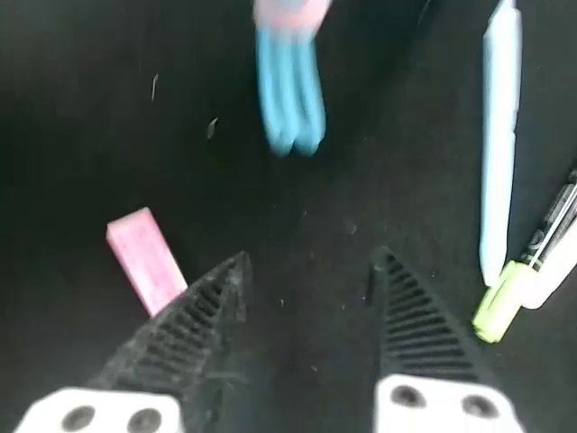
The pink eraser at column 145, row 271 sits 0.161 metres from the camera.
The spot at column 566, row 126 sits 0.222 metres from the camera.
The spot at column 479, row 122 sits 0.209 metres from the camera.
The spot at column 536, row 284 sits 0.211 metres from the camera.
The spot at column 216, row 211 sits 0.174 metres from the camera.
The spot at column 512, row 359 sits 0.211 metres from the camera.
